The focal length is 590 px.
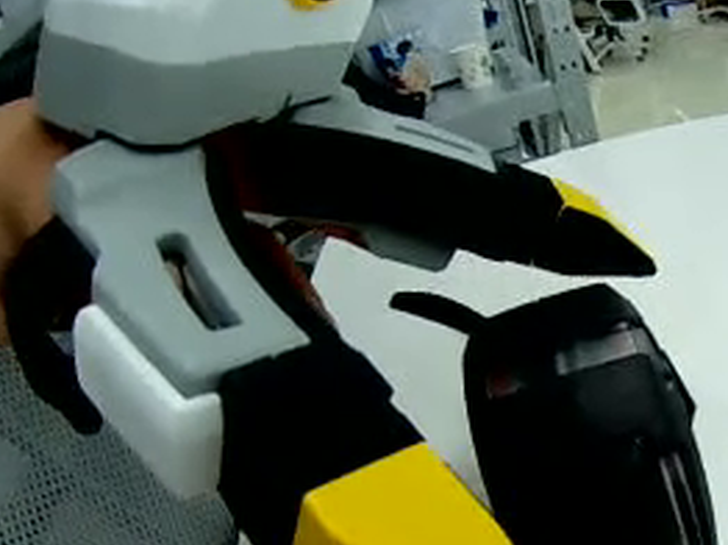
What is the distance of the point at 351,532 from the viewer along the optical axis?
66mm

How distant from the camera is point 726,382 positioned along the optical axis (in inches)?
7.23

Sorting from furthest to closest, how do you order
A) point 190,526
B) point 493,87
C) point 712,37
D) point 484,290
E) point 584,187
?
point 712,37, point 493,87, point 584,187, point 484,290, point 190,526

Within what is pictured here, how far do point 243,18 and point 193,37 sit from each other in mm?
12

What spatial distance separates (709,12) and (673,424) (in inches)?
204.45

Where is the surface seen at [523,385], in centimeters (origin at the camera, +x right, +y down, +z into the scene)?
(3.2, 2.2, 11.3)

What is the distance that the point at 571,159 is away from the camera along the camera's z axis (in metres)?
0.437

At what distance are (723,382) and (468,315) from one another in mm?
135

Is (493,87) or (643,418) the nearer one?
(643,418)

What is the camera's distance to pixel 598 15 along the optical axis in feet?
11.968

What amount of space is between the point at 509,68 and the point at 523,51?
0.952ft

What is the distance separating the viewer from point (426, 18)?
1083 mm

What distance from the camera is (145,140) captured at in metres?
0.109

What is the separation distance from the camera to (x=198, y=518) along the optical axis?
0.247 metres

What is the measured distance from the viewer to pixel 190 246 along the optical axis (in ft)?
0.310

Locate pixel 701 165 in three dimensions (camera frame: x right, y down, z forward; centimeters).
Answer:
(21.8, -8.2, 34.8)

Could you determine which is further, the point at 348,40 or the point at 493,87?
the point at 493,87

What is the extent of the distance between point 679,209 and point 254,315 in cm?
29.9

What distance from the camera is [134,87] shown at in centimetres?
10.0

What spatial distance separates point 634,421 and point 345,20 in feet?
0.388

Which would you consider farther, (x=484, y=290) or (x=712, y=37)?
(x=712, y=37)

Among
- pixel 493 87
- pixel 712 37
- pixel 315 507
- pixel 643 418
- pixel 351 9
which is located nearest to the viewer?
pixel 315 507

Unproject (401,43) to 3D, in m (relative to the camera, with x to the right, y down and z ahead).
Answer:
(0.039, -0.422, 1.041)
